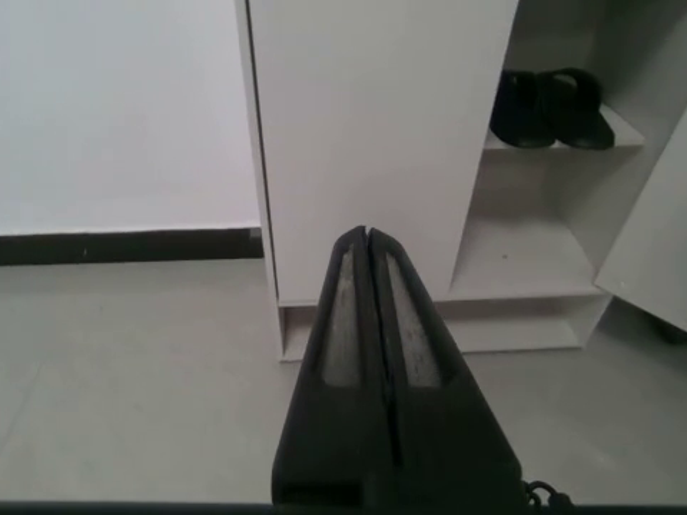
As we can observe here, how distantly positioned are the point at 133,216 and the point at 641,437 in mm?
852

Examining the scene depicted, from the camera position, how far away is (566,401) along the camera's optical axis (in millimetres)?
686

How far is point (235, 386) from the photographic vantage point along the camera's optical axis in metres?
0.677

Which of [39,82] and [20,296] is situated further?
[20,296]

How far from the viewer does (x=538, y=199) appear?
81.1 centimetres

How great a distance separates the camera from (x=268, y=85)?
42.0 centimetres

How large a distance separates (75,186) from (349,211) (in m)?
0.512

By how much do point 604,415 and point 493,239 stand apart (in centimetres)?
29.5

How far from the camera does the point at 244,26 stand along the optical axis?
0.386m

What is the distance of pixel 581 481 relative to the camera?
60.2 centimetres

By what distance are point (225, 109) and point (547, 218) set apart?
1.762ft

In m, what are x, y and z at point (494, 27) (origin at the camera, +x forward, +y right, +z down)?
(0.417, 0.132, -0.201)

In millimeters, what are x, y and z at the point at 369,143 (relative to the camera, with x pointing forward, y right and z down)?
(474, 26, -114)

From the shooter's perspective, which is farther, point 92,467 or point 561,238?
point 561,238

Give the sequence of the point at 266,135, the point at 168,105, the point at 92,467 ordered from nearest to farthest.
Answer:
the point at 266,135 → the point at 92,467 → the point at 168,105

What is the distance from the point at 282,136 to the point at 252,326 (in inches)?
15.49

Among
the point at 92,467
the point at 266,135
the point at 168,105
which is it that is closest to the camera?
the point at 266,135

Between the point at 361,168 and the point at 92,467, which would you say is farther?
the point at 92,467

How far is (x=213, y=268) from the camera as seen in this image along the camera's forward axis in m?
0.860

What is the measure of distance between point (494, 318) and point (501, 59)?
1.460 ft

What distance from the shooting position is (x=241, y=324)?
0.766 metres

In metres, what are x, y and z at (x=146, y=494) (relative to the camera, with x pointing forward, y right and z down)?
(0.556, -0.239, 0.287)

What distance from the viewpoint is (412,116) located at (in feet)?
1.514
